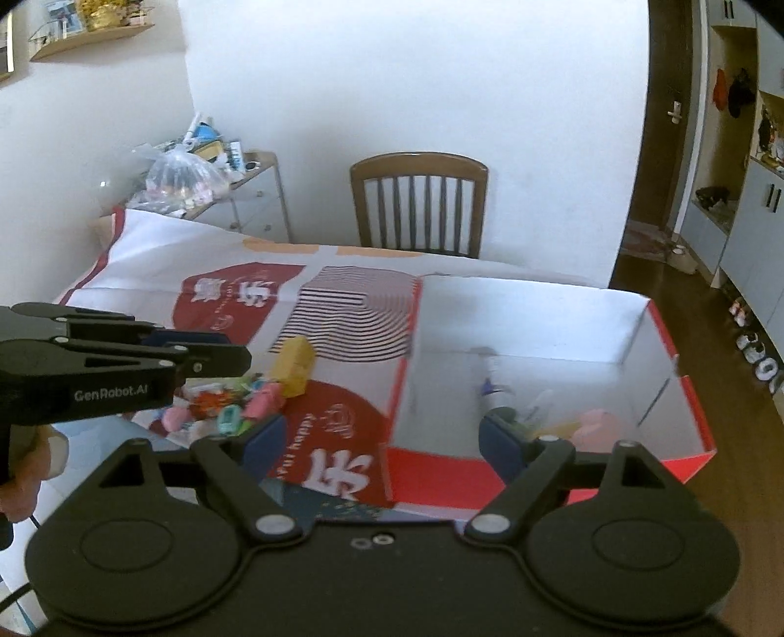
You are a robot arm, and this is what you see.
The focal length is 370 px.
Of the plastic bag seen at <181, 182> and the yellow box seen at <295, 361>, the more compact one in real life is the yellow box.
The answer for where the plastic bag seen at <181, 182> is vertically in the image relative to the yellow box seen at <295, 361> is up.
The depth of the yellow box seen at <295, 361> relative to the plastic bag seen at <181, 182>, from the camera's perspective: closer.
